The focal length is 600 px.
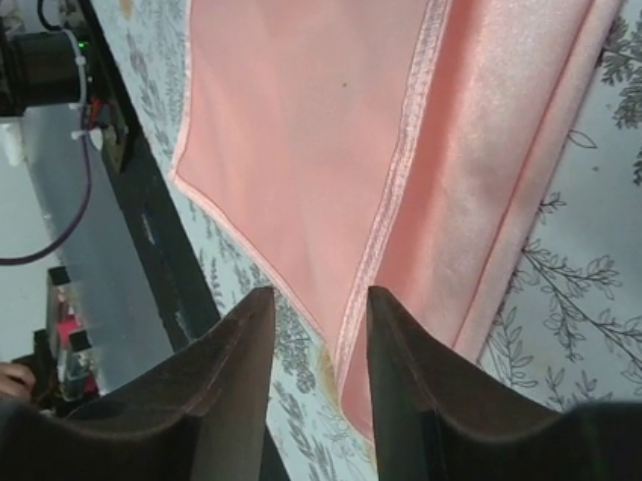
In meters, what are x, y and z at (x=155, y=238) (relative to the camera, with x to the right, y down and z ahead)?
(-0.135, -0.002, 0.484)

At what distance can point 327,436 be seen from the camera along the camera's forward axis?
31.3 centimetres

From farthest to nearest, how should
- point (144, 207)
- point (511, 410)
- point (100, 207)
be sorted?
point (100, 207) → point (144, 207) → point (511, 410)

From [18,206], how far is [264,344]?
2607 mm

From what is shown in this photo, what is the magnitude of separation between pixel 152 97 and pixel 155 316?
0.207m

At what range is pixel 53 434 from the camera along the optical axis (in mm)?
38

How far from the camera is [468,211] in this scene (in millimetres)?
193

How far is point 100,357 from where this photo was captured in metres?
0.812

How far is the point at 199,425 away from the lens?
0.066 meters

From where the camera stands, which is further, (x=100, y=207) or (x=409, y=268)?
(x=100, y=207)

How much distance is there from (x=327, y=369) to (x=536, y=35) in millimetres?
191

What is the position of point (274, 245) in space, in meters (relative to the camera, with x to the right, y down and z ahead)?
(-0.024, 0.003, 0.309)

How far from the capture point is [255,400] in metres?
0.109

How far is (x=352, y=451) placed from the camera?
0.970 ft

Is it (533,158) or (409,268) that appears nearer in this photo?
(533,158)

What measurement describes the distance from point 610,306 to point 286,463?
256 millimetres

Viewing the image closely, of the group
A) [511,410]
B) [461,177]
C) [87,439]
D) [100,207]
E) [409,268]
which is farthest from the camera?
[100,207]

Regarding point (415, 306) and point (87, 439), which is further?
point (415, 306)

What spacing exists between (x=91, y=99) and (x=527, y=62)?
1.474ft

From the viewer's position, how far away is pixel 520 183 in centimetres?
17.5

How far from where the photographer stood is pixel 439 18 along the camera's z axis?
18.3 cm

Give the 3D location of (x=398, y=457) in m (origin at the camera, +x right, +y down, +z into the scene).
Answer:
(0.011, 0.031, 0.084)

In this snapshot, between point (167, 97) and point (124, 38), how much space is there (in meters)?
0.086
